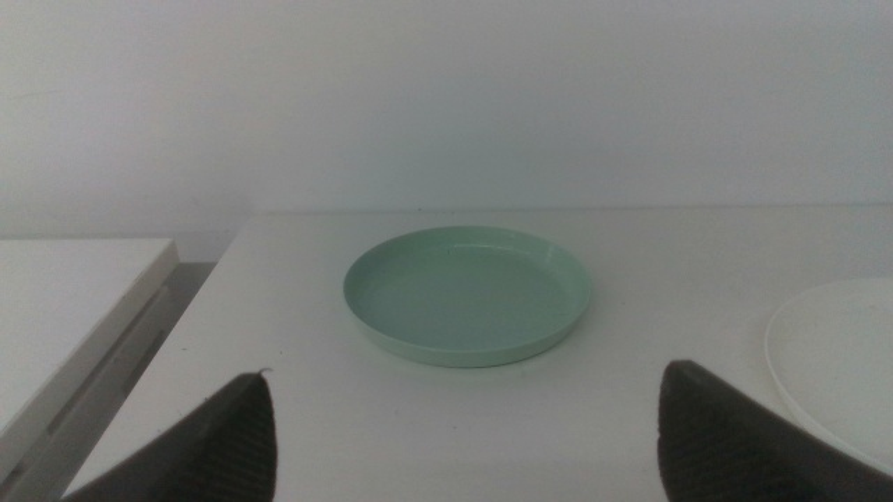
Can you tell me if the mint green dish at x=468, y=296 is right or left of the white dish at x=837, y=370 in this shot?
left

If the gripper moves 0.4 metres forward, will its fingertips overshoot the mint green dish at x=468, y=296?
yes

Would the fingertips go beyond being level with the white dish at x=837, y=370 if the gripper moved 0.14 metres the way it points?
no

